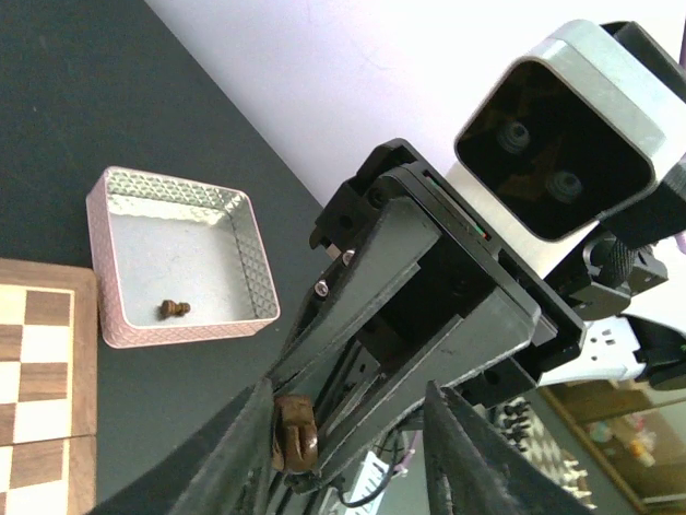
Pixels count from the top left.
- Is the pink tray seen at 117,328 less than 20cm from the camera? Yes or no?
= no
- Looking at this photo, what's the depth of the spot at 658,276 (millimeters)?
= 252
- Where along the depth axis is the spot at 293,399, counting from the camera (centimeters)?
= 9.9
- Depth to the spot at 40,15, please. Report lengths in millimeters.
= 510
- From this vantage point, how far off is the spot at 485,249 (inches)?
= 5.6
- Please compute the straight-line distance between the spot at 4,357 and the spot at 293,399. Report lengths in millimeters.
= 321
